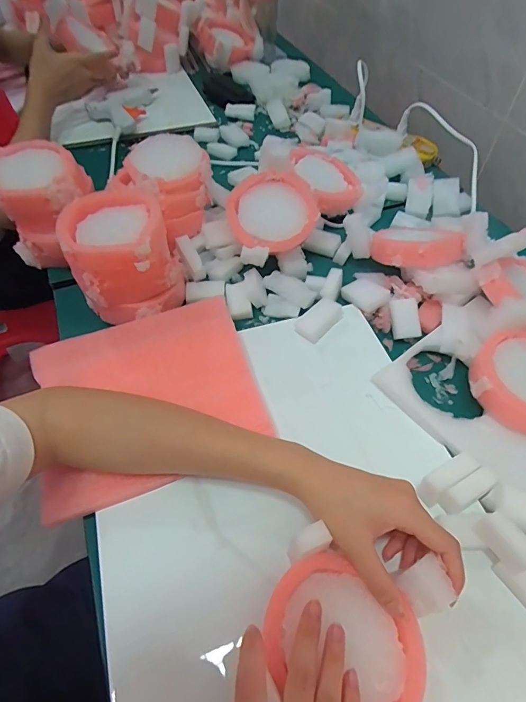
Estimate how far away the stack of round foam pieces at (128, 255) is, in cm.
42.5
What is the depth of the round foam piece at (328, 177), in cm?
54.5
